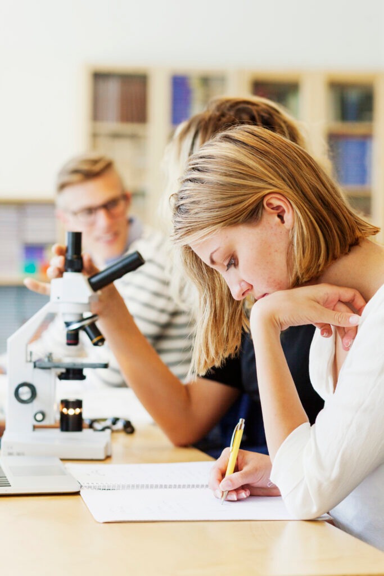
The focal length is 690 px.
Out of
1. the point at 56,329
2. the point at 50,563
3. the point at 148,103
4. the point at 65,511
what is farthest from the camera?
the point at 148,103

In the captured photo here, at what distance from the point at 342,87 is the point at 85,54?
61.7 inches

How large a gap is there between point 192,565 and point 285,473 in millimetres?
262

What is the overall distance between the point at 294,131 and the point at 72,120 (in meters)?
2.78

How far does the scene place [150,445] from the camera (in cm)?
155

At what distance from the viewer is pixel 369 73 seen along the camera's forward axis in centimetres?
394

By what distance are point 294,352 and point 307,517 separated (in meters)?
0.54

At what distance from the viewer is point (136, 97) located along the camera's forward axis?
389 centimetres

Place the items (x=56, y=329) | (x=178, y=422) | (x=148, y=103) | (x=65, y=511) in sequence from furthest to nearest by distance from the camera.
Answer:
(x=148, y=103) > (x=56, y=329) > (x=178, y=422) > (x=65, y=511)

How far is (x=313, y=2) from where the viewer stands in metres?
4.29

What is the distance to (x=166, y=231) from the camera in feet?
6.69

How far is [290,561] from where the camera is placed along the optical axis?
2.73 ft

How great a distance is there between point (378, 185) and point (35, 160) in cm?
202

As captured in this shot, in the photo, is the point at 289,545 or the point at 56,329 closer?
the point at 289,545

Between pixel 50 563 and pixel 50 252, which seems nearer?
pixel 50 563

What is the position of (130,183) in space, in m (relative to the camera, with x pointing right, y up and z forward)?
(-0.35, 0.59, 3.91)

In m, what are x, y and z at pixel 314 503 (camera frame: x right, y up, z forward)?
(0.18, -0.31, 0.99)

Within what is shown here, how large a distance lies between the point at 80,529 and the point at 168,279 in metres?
1.43

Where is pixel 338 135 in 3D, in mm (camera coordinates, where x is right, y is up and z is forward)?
(840, 874, 3982)

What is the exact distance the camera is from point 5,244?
158 inches

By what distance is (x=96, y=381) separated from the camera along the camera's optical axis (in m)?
2.41

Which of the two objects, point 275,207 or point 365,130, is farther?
point 365,130

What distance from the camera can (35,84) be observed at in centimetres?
422
